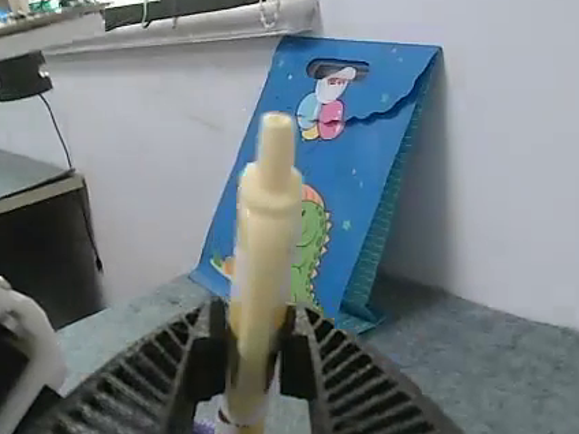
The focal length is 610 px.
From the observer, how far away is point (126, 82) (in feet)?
2.795

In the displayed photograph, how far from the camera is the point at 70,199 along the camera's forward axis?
1.134m

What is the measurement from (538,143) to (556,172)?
0.96 inches

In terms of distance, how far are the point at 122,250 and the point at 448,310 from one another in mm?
653

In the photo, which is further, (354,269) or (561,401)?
(354,269)

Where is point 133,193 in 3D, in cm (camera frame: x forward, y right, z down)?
(93.6, -23.9, -3.7)

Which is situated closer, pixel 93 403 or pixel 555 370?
pixel 93 403

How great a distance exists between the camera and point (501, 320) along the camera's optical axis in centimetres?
51.0

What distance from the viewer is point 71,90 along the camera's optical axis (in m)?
0.990

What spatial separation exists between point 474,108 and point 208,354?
1.363 ft

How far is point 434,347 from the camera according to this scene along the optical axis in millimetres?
487

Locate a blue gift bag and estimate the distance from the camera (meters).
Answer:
(331, 184), 0.520 meters

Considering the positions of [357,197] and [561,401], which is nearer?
[561,401]

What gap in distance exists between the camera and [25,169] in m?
1.144

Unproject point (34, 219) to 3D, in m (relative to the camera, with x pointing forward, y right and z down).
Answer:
(1.166, -0.483, 0.004)

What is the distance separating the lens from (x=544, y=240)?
1.566ft

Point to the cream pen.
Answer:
(258,254)

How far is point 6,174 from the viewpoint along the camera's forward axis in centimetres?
114.1

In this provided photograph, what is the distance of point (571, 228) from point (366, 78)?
199 mm
